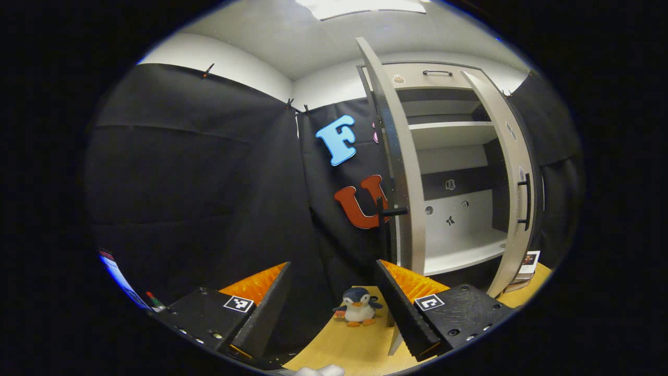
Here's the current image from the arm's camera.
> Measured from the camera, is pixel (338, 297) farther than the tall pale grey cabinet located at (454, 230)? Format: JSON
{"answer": true}
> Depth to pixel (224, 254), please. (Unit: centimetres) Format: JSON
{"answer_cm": 50.2}
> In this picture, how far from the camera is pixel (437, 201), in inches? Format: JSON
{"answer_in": 22.7}
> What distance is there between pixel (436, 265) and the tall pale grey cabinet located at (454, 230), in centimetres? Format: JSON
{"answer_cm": 26.7}
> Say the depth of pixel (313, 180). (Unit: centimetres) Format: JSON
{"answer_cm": 106.4}
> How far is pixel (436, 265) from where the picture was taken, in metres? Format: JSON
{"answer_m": 0.383}
